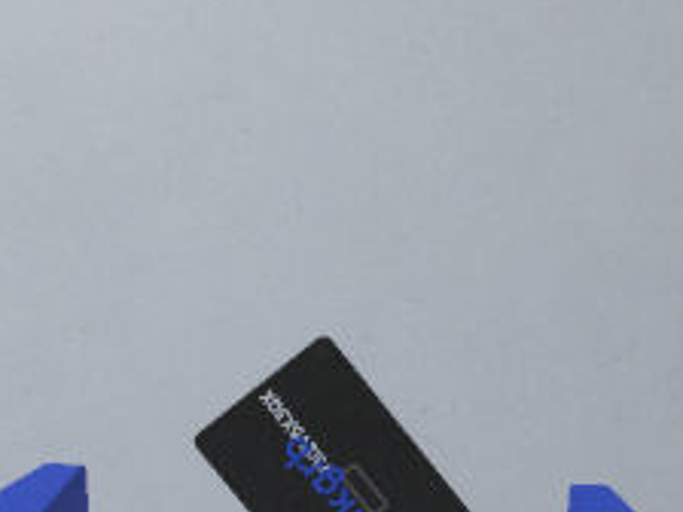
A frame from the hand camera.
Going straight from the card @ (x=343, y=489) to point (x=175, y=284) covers 8.3 cm.
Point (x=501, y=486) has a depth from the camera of 32.0 cm.
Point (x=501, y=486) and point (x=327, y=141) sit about 12.5 cm from each other.
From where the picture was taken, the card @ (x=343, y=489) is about 31.6 cm away.
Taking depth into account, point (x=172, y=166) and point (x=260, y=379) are 7.3 cm apart.
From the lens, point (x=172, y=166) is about 32.5 cm away.
